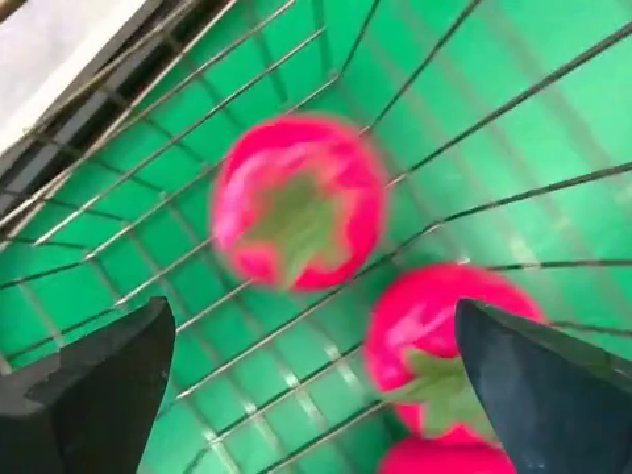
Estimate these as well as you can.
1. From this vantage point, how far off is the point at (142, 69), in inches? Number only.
8.1
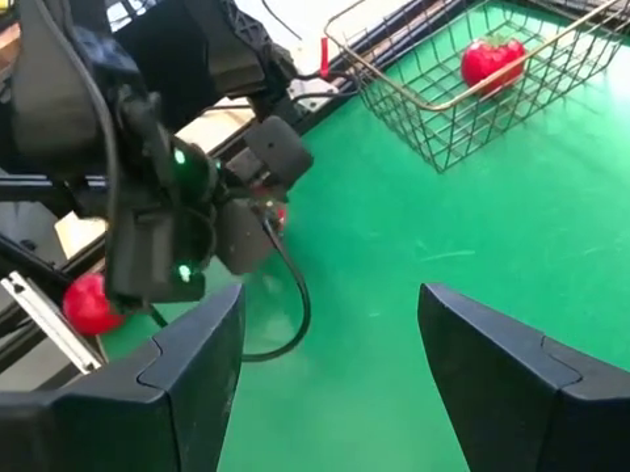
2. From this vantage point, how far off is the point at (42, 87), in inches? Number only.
9.3
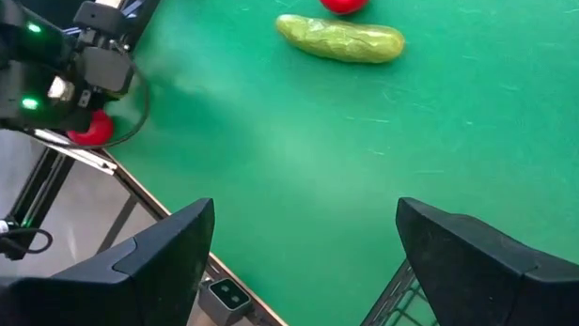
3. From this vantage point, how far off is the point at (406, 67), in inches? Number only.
14.1
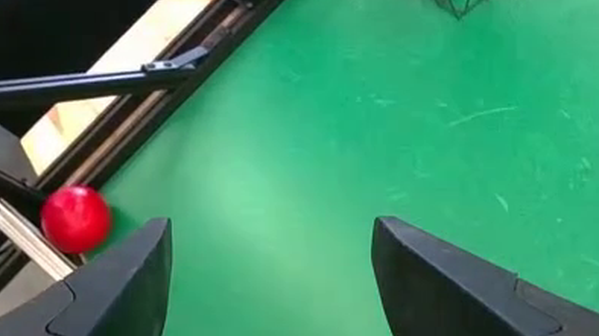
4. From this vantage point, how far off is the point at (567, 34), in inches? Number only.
17.1
